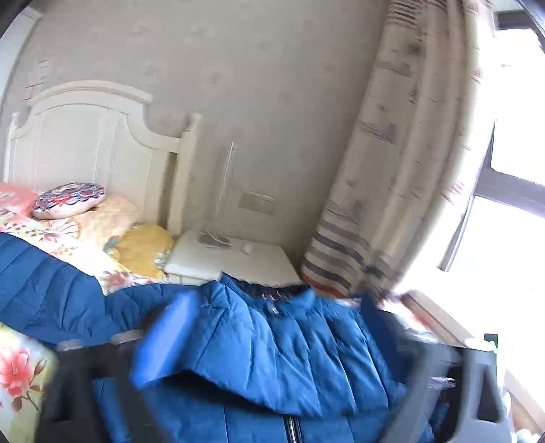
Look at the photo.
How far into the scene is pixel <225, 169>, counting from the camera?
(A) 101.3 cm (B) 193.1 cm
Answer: (A) 101.3 cm
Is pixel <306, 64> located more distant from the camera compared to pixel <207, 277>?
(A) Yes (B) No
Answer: (A) Yes
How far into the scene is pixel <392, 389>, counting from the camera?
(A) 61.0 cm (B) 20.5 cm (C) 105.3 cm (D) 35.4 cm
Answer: (B) 20.5 cm
